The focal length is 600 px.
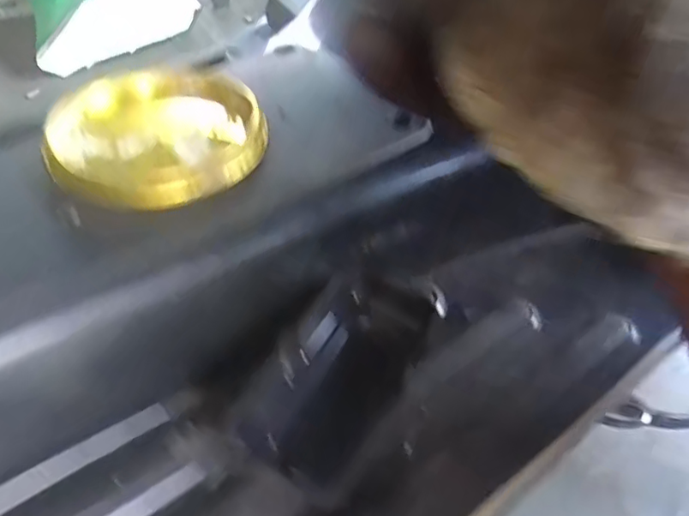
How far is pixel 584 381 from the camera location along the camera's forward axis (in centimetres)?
27.7

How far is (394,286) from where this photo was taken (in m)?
0.279

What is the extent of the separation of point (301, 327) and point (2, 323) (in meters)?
0.119

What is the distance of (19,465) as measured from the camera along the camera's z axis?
22.9cm

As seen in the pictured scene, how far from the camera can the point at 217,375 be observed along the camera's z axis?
25.8cm

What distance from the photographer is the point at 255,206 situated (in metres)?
0.269

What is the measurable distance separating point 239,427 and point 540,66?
0.187 metres

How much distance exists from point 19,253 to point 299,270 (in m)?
0.114

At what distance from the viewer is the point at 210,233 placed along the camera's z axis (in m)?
0.261

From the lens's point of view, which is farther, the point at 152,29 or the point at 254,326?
the point at 152,29

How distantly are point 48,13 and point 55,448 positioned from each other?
1.394 metres

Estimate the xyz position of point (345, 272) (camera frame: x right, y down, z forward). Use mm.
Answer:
(1, 7, 277)

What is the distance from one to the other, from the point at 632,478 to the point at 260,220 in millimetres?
594

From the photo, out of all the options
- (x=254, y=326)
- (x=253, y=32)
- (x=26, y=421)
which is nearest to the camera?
(x=26, y=421)

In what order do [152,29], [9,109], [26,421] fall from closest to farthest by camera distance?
[26,421] < [9,109] < [152,29]

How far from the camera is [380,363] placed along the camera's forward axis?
0.895ft

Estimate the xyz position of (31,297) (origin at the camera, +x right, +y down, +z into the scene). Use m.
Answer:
(-0.119, 0.015, 0.226)

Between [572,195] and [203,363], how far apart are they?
7.16 inches

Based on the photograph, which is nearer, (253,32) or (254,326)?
(254,326)

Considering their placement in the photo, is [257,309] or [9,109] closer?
[257,309]

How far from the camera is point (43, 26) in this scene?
135.4cm

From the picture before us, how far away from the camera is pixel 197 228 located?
0.850 feet

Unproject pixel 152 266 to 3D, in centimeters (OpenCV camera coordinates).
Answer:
(-8.0, 0.3, 25.0)
